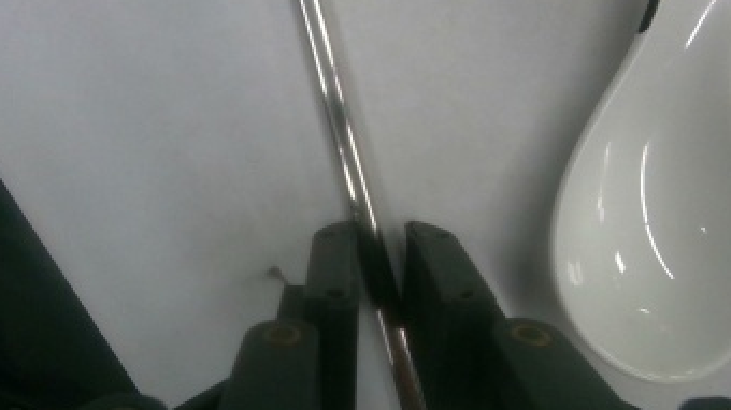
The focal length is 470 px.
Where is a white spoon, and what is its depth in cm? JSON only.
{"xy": [663, 237], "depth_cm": 9.3}
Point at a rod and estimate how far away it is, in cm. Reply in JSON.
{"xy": [336, 108], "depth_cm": 10.3}
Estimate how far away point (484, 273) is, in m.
0.110
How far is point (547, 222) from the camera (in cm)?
10.7
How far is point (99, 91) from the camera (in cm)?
10.2
